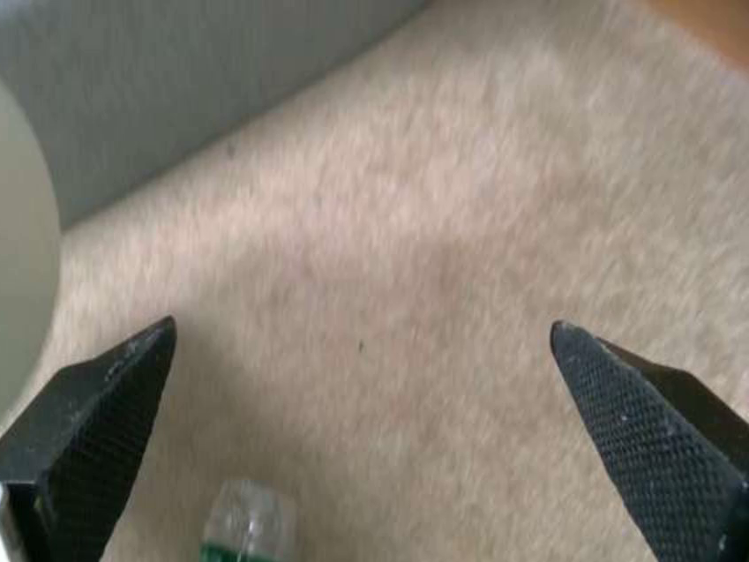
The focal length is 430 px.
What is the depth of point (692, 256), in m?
0.330
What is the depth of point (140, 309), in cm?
40.0
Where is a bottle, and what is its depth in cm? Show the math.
Pixel: (245, 550)
Edges: (202, 540), (293, 549)
Apparent size = √((293 − 202)² + (549 − 540)²) = 91 px
Physical size ≈ 5.3 cm
Depth = focal length × physical size / apparent size = 430 × 5.3 / 91 = 25.0 cm
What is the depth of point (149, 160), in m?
0.439
